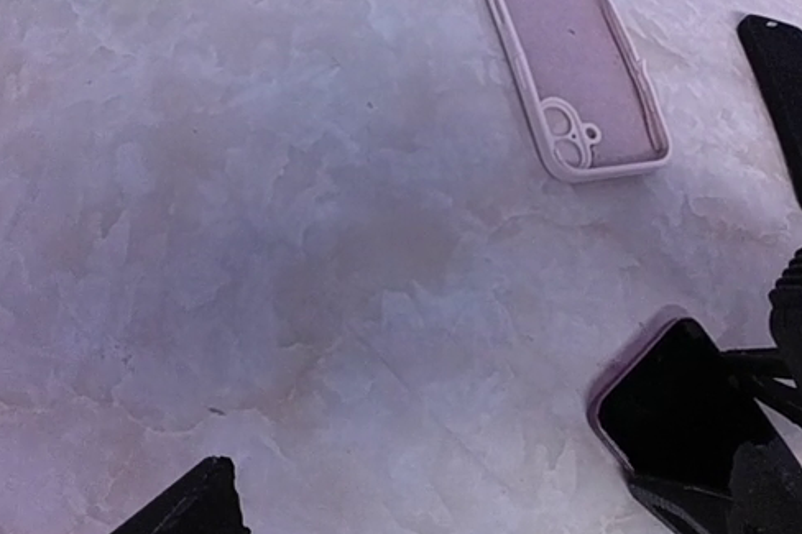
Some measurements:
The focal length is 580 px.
Which gripper-frame move puts the fingers right at the pink phone case @ [587, 96]?
(A) left 5.6 cm; up 0.8 cm; forward 22.5 cm
(B) right 5.6 cm; up 0.8 cm; forward 22.5 cm
Answer:
(B) right 5.6 cm; up 0.8 cm; forward 22.5 cm
